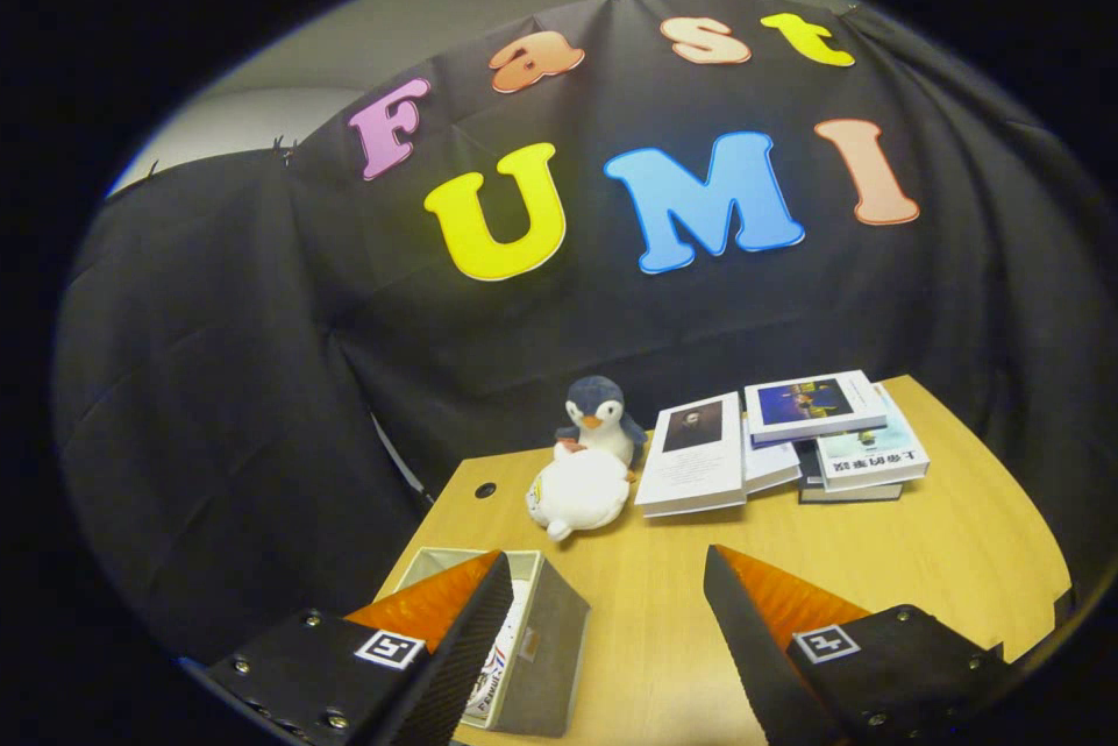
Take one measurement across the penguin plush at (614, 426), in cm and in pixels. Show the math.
Physical size ≈ 16.6 cm
Edges: (567, 400), (643, 443)
Size in pixels = √((643 − 567)² + (443 − 400)²) = 87 px
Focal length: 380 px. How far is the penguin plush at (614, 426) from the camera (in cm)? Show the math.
Depth = focal length × physical size ÷ size in pixels = 380 × 16.6 ÷ 87 = 72.5 cm
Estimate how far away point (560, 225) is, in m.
0.708
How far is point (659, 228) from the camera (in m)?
0.683
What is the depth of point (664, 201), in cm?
64.9
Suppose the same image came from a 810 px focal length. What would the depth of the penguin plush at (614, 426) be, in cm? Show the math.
Depth = focal length × physical size ÷ size in pixels = 810 × 16.6 ÷ 87 = 154.6 cm
